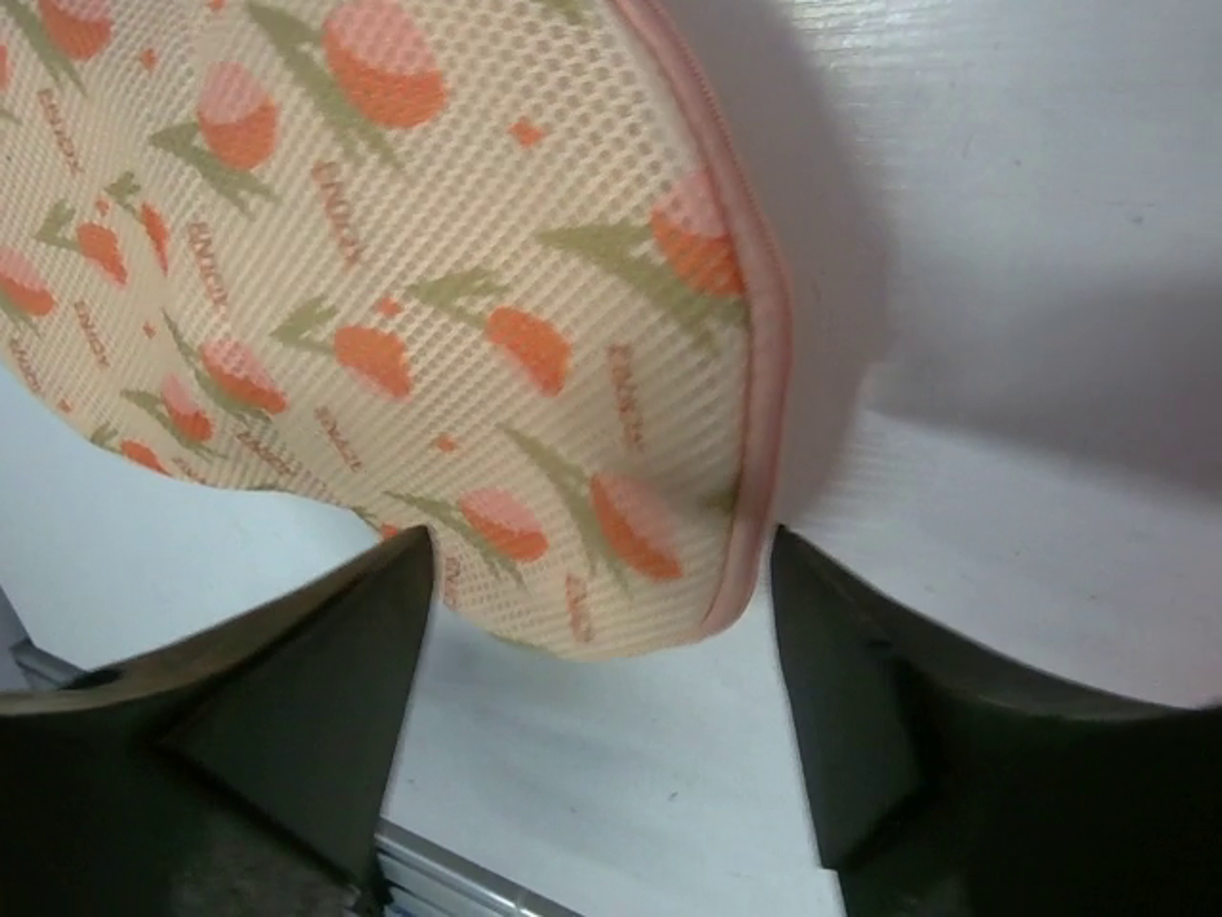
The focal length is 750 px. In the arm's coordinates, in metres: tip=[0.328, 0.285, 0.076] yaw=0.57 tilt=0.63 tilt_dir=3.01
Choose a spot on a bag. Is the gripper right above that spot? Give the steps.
Bag: pixel (384, 287)
Spot straight below the gripper: (639, 509)
Error right in the image ≈ -0.062 m
Error up in the image ≈ 0.042 m
Image right, in the arm's axes = (cos(yaw), sin(yaw)) = (cos(0.57), sin(0.57)) = (0.842, 0.540)
Image up, in the arm's axes = (-sin(yaw), cos(yaw)) = (-0.540, 0.842)
Move = error right · image right + error up · image up = -0.062 · (0.842, 0.540) + 0.042 · (-0.540, 0.842) = (-0.075, 0.002) m
New position = tip + move = (0.328, 0.285) + (-0.075, 0.002) = (0.253, 0.287) m
Distance to move = √((-0.075)² + 0.002²) = 0.075 m
Lined up (within 0.02 m)? 0.075 ≥ 0.02, so no
